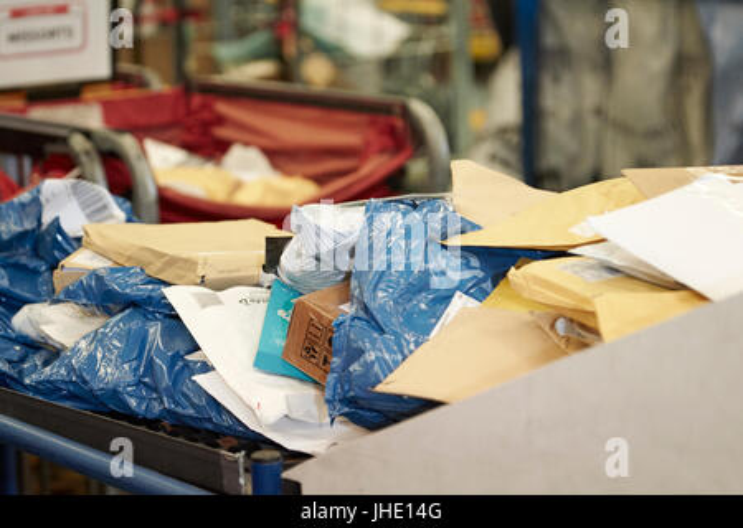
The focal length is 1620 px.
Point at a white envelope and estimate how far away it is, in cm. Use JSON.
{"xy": [284, 424], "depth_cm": 236.5}
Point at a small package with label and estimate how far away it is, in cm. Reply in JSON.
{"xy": [314, 330], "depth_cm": 237.4}
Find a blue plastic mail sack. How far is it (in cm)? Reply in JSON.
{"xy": [403, 301], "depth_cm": 232.6}
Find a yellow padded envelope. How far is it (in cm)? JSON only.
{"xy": [187, 249], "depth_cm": 270.8}
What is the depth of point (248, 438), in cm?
240.2
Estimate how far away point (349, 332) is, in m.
2.29
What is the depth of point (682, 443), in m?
2.01
